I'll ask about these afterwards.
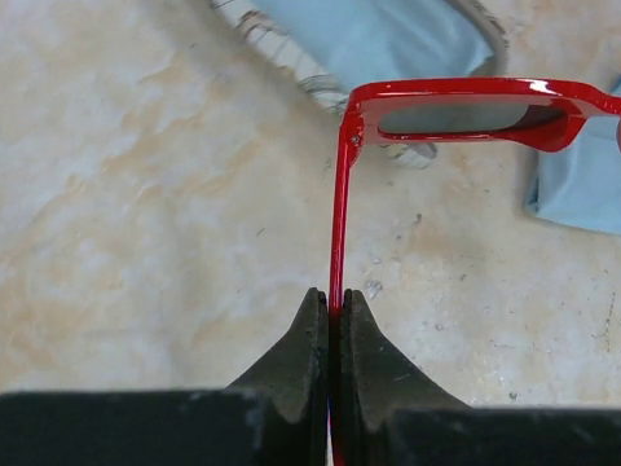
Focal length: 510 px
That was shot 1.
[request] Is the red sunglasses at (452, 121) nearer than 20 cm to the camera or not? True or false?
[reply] True.
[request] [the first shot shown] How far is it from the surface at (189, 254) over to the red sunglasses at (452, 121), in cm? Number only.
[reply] 15.0
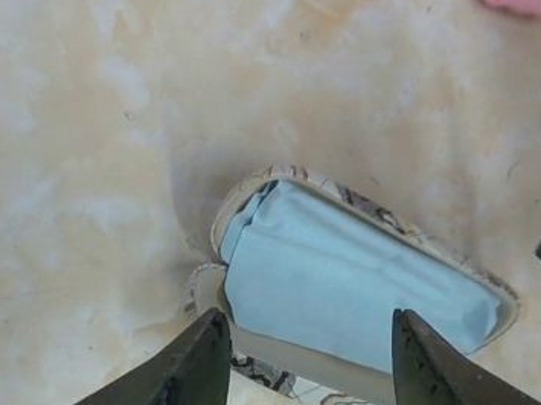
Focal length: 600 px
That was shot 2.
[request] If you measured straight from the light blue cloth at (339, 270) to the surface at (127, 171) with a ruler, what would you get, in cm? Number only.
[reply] 10.7
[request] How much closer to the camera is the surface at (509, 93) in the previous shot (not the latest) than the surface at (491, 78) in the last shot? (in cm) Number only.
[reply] 24.5
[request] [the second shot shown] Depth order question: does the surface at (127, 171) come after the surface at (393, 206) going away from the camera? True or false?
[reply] False.
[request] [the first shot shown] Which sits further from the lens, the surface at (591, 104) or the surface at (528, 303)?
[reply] surface at (528, 303)
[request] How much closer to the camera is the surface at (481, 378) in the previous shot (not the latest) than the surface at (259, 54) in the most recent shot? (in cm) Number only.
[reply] 4.9
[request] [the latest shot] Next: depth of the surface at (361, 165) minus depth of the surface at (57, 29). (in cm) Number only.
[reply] 5.5
